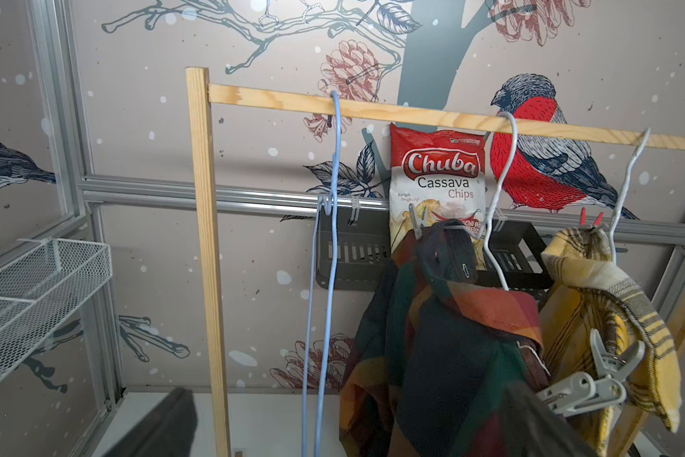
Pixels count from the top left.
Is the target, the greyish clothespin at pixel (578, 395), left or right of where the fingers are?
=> right
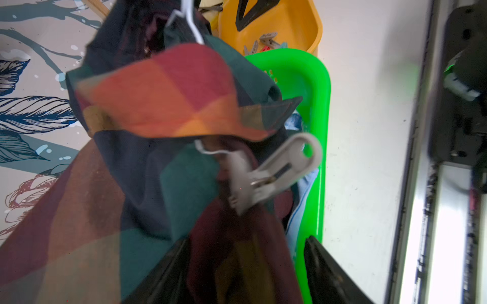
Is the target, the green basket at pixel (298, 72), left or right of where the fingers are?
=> right
